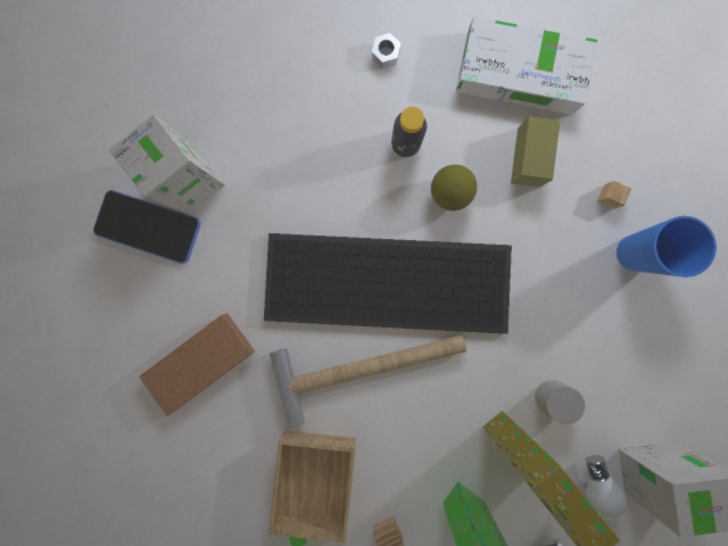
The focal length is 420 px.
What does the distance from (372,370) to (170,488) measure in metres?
0.35

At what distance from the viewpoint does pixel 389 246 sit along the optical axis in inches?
24.37

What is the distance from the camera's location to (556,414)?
1.896ft

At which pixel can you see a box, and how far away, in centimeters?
[197, 364], 60.6 centimeters

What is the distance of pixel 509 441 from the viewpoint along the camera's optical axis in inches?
21.11

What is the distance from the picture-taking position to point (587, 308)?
24.61 inches

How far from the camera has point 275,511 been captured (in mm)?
592

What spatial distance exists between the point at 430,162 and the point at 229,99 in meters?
0.32

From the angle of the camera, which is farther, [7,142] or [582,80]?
[7,142]

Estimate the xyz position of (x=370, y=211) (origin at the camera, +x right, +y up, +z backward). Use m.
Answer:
(0.009, 0.093, -0.635)

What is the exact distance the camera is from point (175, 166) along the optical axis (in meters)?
0.52

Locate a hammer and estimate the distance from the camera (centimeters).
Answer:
[349,372], 60.3 centimeters

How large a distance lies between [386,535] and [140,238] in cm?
55.6

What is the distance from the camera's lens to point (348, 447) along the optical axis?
0.59 metres

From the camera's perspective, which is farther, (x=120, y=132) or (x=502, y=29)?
(x=120, y=132)

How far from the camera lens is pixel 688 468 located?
54.0cm

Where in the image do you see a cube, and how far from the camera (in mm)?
(614, 195), 602 mm

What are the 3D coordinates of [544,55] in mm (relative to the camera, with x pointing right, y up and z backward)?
(256, 309, -599)

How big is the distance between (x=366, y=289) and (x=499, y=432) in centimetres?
26.7

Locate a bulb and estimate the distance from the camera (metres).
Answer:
[604, 489], 0.576 metres
